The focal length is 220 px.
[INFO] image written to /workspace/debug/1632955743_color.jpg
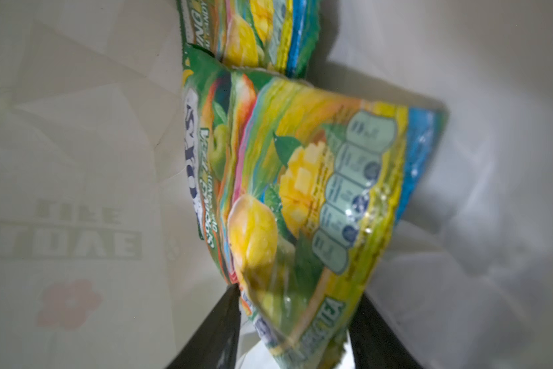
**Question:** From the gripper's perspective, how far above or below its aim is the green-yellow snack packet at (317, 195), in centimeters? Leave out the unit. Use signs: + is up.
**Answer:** 5

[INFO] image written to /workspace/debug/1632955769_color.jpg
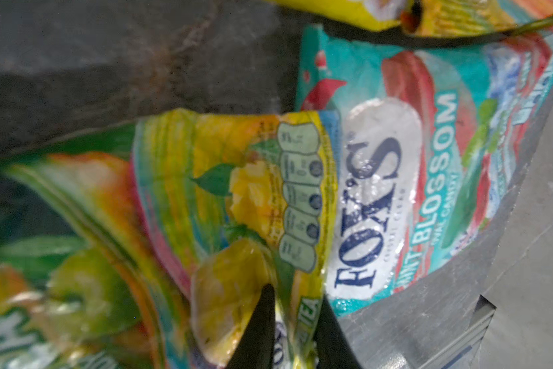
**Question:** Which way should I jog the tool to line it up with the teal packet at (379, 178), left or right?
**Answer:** right

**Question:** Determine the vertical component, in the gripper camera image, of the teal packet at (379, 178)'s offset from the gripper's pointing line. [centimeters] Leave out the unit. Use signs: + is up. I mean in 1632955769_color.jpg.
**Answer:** 5

